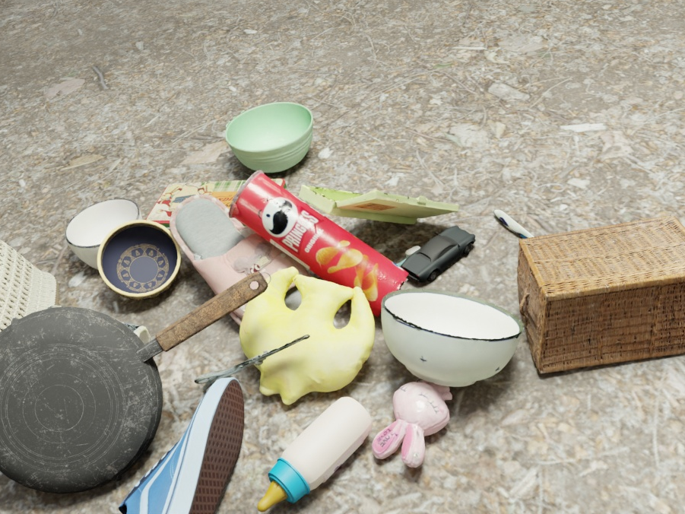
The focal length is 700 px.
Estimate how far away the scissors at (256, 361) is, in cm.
79.1
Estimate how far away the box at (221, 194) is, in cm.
107.7
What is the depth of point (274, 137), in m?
1.135
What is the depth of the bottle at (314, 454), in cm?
71.0
